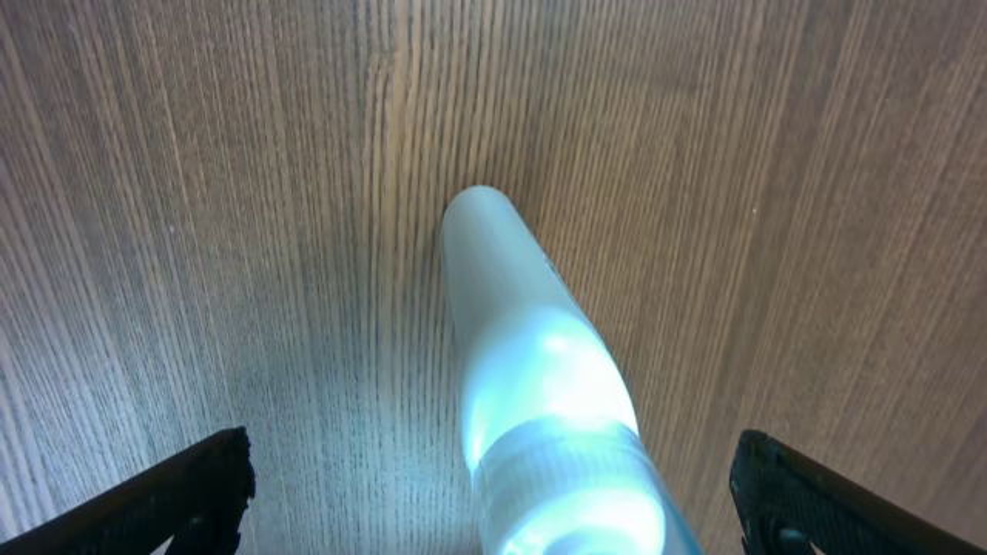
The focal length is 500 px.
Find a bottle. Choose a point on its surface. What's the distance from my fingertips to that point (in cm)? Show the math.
Where the fingertips would meet: at (489, 455), depth ≈ 9.5 cm
Bottle: at (571, 495), depth ≈ 6.8 cm
Ahead = object depth − fingertip depth = 6.8 − 9.5 = -2.7 cm
Right of the fingertips ≈ 1.2 cm
Down from the fingertips ≈ -0.4 cm
Distance = √(ahead² + right² + down²) = √((-2.7)² + 1.2² + (-0.4)²) = 3.0 cm
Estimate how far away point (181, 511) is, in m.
0.076
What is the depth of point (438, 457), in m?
0.213
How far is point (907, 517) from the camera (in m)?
0.063
